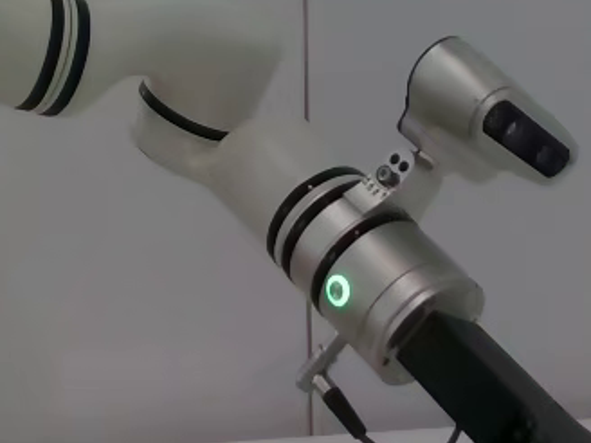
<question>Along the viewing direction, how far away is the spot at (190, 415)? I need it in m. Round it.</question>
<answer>0.83</answer>
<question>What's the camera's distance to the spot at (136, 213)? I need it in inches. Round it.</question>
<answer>32</answer>
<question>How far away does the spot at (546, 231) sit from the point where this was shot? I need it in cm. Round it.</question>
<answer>84</answer>
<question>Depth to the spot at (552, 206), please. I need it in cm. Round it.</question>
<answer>84</answer>
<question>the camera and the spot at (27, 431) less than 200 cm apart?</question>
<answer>Yes.</answer>
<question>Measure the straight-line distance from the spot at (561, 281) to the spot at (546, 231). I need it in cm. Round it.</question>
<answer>4</answer>
